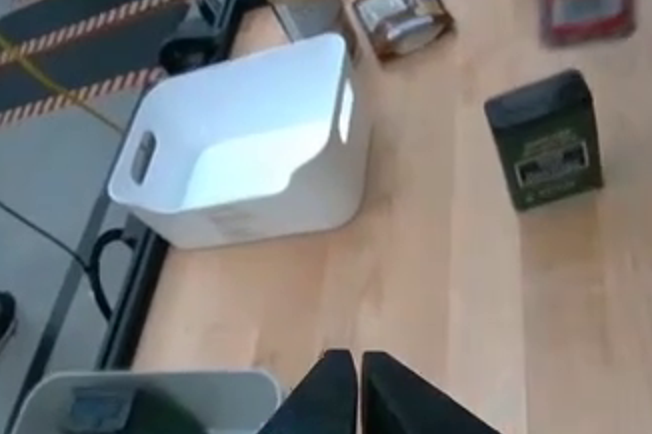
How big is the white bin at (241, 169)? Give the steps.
Real size ≈ 21.6 cm
Edge pixels: (109, 191), (369, 120)
Size in pixels = √((369 − 109)² + (191 − 120)²) = 270 px
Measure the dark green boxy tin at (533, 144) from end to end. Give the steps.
Real size ≈ 5.7 cm
Edge pixels: (498, 155), (594, 126)
Size in pixels = √((594 − 498)² + (155 − 126)²) = 100 px
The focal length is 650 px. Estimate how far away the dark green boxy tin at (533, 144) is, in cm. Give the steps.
Distance = focal length × real size ÷ size in pixels = 650 × 5.7 ÷ 100 = 37.0 cm
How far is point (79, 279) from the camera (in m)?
1.988
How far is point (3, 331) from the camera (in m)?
2.001
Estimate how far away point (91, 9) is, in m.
3.055
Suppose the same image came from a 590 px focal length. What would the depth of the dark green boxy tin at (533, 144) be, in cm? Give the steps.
Distance = focal length × real size ÷ size in pixels = 590 × 5.7 ÷ 100 = 33.6 cm
